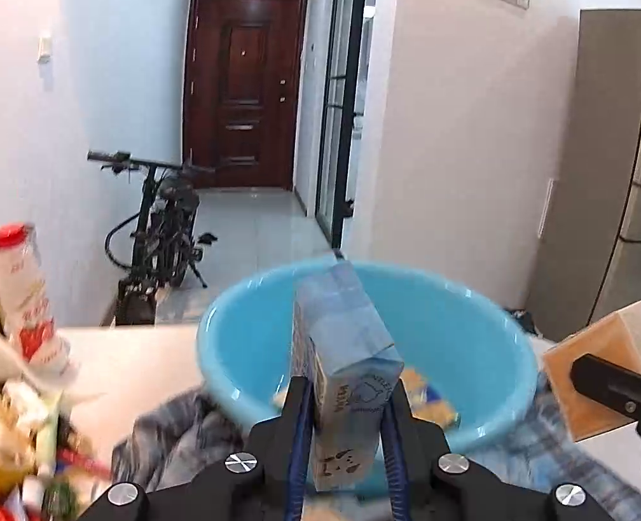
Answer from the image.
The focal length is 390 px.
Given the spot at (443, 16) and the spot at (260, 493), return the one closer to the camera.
It's the spot at (260, 493).
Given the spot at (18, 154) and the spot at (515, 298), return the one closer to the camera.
It's the spot at (18, 154).
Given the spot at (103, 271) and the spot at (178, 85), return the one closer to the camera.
It's the spot at (103, 271).
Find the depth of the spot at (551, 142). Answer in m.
1.61 meters.
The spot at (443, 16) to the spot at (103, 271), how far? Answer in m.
Estimated: 1.90 meters.
